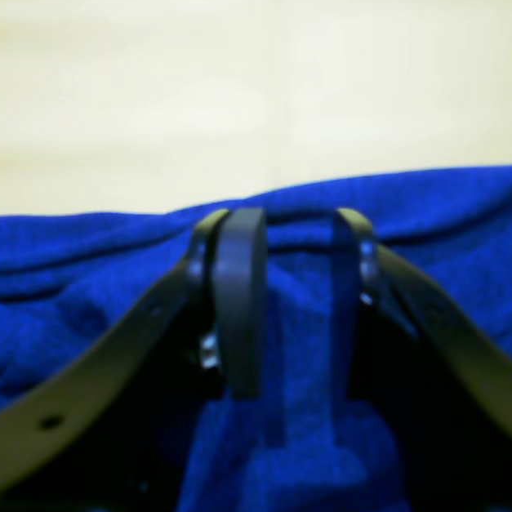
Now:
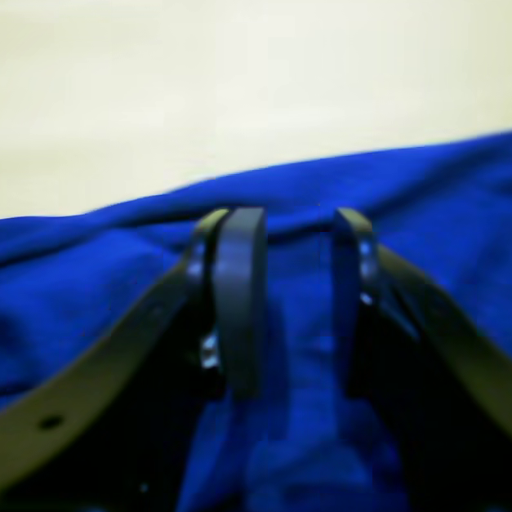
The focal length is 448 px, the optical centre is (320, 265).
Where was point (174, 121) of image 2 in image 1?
[253, 128]
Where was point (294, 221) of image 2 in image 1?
hidden
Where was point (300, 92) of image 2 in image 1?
[376, 107]
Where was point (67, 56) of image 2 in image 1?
[153, 60]
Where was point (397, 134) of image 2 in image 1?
[470, 154]
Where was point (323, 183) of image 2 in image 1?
[400, 197]
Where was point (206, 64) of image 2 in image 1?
[286, 75]
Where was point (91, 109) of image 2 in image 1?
[174, 111]
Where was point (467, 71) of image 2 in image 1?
out of view
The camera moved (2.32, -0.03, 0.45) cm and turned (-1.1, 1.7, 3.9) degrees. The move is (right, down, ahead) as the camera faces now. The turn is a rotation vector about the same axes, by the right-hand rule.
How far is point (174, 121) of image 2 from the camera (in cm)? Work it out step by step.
In image 1: (253, 128)
Lens distortion: small
With the camera's turn undone = (253, 128) rotated by (1.1, -1.7, -3.9) degrees = (229, 123)
Parallax in x = 229 - 174 = 55 px
Pixels from centre = 229 - 320 = -91 px
Depth = (focal length * move right - pixels from centre * move ahead) / parallax = (448 * 2.32 - (-91) * 0.45) / 55 = (1039.36 - (-40.95)) / 55 = 1080.31 / 55 = 19.6 cm
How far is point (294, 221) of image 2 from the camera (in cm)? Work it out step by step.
In image 1: hidden, so can't triangulate
Depth by eye ≈ 16.8 cm
